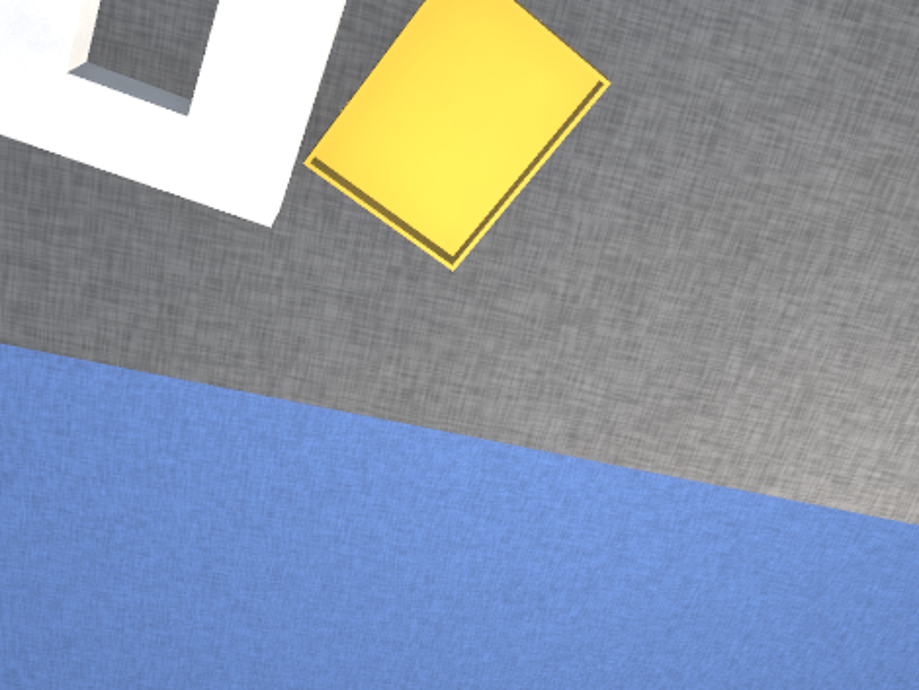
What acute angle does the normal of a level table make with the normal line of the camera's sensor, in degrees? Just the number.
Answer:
26
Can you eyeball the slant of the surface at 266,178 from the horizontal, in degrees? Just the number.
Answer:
0
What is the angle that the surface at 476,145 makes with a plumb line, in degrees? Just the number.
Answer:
90
